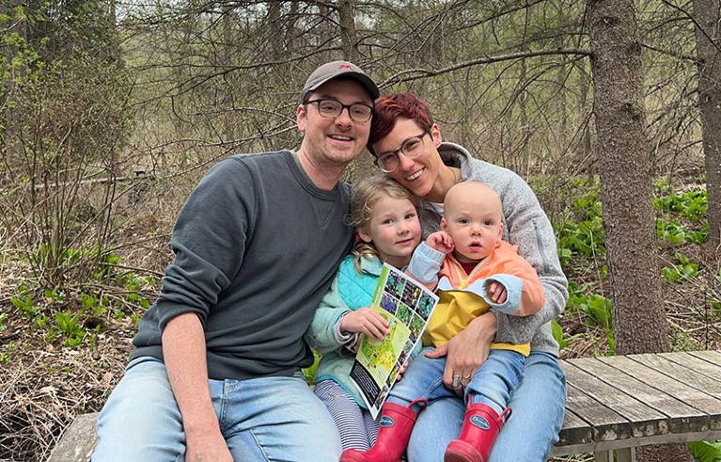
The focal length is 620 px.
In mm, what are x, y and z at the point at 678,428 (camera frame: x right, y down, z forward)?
(1268, 788, 2467)

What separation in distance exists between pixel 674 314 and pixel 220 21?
4.90 meters

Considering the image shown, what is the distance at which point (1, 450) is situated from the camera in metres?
3.68

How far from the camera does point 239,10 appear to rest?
6305 millimetres

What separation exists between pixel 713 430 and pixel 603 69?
1955 mm

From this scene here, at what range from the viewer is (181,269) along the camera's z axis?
2.21m

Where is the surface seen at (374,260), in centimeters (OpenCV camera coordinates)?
(6, 12, 261)

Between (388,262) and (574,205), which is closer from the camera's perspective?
(388,262)

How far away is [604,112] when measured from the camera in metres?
3.46

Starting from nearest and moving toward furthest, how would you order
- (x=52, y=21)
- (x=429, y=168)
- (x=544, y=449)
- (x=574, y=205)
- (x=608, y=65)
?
(x=544, y=449)
(x=429, y=168)
(x=608, y=65)
(x=574, y=205)
(x=52, y=21)

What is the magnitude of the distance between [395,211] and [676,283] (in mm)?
3929

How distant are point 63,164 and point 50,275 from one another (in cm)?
95

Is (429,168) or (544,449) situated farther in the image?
(429,168)

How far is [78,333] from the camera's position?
4.57 meters

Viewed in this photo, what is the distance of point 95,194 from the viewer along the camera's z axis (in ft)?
20.0

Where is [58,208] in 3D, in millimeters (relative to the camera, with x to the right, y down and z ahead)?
(-2496, -187, 5113)

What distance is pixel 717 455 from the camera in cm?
335

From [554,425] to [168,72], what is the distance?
536cm

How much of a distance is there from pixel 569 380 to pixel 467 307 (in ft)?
2.65

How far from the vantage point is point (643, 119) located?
3.47 metres

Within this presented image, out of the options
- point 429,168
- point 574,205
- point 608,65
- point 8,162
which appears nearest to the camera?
point 429,168

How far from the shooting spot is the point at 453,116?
6.57 meters

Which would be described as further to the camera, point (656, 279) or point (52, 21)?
point (52, 21)
